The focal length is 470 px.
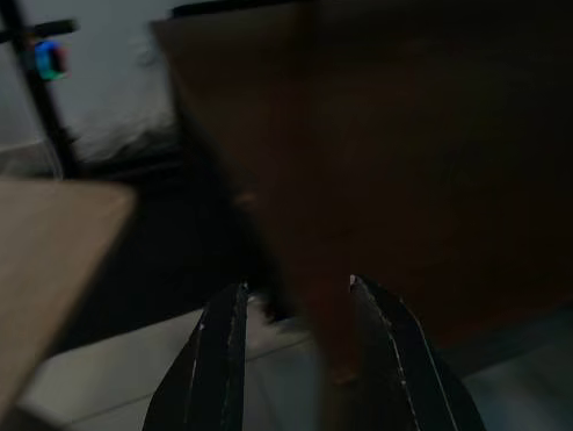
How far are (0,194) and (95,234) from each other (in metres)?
0.095

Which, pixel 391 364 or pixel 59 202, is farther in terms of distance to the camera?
pixel 59 202

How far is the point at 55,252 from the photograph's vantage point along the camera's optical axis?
29.0cm

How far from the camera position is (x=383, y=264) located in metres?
0.293

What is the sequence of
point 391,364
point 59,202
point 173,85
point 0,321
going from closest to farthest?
1. point 391,364
2. point 0,321
3. point 59,202
4. point 173,85

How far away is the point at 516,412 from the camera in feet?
2.888

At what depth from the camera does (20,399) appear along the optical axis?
22.1cm

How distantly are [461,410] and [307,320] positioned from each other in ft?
0.633

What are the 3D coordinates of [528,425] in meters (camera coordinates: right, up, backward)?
(0.436, -0.380, -0.862)

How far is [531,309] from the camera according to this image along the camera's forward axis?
0.267 m

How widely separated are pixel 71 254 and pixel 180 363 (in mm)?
239

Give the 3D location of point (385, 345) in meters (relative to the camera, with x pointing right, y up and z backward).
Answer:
(0.017, -0.023, -0.084)

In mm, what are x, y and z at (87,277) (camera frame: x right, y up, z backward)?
(-118, -37, -275)

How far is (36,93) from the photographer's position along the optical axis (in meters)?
1.061

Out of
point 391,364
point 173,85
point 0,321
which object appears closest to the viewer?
point 391,364

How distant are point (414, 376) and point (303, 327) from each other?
199mm

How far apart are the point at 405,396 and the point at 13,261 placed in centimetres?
28.1

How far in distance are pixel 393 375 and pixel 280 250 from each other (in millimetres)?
228

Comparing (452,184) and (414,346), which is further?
(452,184)

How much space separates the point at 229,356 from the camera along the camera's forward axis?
80 mm

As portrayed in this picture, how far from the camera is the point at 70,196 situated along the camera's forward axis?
0.335 metres

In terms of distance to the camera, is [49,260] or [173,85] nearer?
[49,260]

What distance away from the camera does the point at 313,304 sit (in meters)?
0.268
